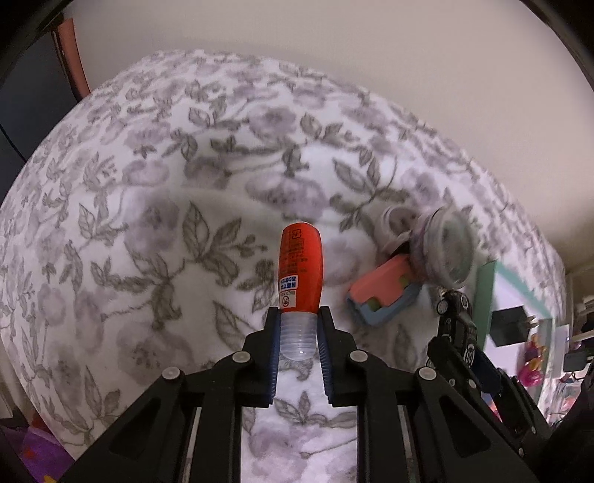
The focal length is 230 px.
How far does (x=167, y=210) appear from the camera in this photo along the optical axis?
7.36 inches

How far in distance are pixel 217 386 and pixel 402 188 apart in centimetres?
25.8

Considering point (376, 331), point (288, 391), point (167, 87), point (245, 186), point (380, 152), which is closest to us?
point (288, 391)

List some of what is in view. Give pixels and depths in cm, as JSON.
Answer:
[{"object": "grey-flowered white fleece cloth", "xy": [148, 230], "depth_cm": 18.0}]

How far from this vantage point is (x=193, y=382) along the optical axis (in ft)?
0.21

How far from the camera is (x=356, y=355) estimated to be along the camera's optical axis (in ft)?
0.25

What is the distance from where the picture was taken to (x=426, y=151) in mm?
272

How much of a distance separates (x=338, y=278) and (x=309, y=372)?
0.08m

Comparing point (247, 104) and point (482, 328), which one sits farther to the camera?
point (247, 104)

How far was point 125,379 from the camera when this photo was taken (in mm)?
133

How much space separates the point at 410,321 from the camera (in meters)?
0.19

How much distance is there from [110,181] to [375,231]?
30.3 cm

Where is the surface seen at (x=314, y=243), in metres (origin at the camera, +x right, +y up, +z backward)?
(0.010, 0.007, -0.125)

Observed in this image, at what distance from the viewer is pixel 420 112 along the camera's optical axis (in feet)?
0.98

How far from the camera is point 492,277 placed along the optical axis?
18.4 cm

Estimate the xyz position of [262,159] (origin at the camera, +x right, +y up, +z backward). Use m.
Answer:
(-0.036, 0.100, -0.224)

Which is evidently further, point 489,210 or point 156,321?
point 489,210

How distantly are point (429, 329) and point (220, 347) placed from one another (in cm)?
18.9
